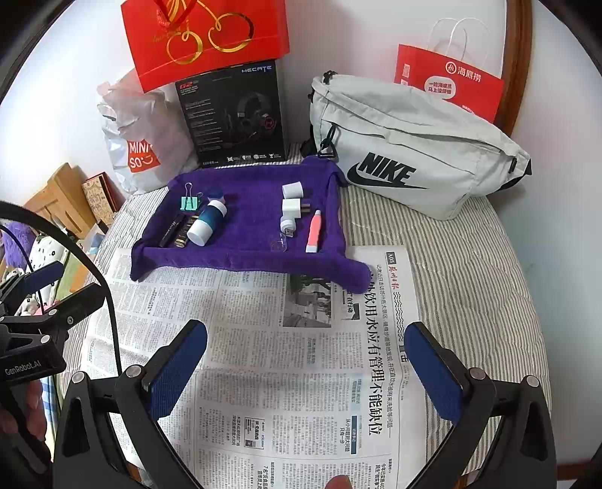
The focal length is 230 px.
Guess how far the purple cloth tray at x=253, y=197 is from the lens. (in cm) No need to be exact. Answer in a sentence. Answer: The purple cloth tray at x=253, y=197 lies at roughly 41cm from the camera.
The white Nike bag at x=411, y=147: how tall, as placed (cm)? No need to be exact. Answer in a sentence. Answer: As it sits, the white Nike bag at x=411, y=147 is 19cm tall.
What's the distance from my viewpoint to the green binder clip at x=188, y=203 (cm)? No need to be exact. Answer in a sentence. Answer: The distance from the camera to the green binder clip at x=188, y=203 is 40cm.
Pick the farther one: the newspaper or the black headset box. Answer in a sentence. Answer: When the newspaper and the black headset box are compared by camera distance, the farther is the black headset box.
